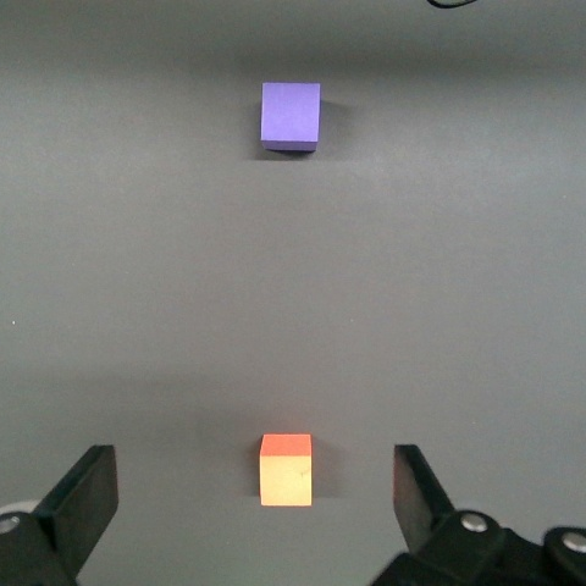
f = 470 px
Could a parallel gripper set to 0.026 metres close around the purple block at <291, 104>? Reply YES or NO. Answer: NO
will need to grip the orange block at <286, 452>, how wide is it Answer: Around 0.059 metres
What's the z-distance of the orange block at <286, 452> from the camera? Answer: Around 0.562 metres
